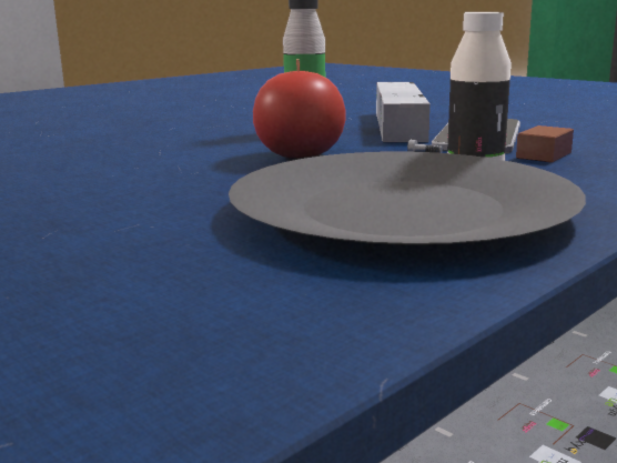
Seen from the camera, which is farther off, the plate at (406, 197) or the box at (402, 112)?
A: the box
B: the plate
A
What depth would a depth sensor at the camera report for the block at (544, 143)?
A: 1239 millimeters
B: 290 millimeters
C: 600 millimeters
C
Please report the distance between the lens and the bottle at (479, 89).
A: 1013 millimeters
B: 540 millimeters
B
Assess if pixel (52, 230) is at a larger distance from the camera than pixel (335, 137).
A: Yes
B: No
B
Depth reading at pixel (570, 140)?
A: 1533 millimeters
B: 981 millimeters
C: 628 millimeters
C
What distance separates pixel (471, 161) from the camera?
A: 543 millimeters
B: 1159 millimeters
A
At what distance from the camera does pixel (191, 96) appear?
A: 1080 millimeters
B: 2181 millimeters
A
